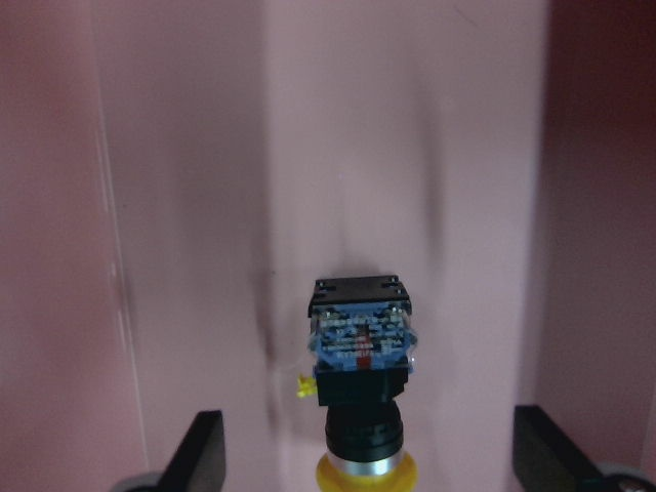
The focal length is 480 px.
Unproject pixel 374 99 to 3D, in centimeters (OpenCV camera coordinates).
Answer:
(1.6, -5.3, 16.9)

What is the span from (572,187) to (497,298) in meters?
0.050

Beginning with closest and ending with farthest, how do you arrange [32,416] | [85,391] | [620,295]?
1. [32,416]
2. [85,391]
3. [620,295]

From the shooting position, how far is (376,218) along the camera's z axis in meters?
0.180

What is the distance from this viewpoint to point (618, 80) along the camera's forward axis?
0.551ft

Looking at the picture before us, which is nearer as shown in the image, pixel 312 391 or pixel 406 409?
pixel 312 391

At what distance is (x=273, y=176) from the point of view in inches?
6.88

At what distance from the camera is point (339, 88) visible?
168 mm

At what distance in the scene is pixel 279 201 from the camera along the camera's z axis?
177 millimetres

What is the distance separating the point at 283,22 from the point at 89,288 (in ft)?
0.371

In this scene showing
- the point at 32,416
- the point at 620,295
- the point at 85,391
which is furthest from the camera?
the point at 620,295

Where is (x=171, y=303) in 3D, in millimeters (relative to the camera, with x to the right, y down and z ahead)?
(-61, 22, 184)

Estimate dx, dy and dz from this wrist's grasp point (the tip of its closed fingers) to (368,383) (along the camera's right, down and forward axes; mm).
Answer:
(1, -11, 3)

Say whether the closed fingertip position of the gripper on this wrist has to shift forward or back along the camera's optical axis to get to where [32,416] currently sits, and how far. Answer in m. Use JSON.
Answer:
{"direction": "back", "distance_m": 0.025}

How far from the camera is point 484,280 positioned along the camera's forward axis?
7.32 inches

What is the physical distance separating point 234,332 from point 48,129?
3.75 inches

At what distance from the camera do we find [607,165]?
0.575ft

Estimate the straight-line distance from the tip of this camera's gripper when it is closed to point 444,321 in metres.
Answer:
0.053

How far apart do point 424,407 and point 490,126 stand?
11.6cm

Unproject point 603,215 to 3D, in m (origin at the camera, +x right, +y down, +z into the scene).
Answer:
(0.104, -0.012, 0.180)

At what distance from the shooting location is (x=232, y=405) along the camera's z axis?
197mm

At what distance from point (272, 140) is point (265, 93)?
0.016 m

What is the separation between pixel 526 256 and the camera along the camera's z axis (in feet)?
0.603

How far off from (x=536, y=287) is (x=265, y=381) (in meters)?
0.115

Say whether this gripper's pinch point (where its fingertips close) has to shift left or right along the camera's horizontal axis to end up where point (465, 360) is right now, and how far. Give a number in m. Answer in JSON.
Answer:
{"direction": "right", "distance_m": 0.044}

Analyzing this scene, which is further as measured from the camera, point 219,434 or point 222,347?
point 222,347
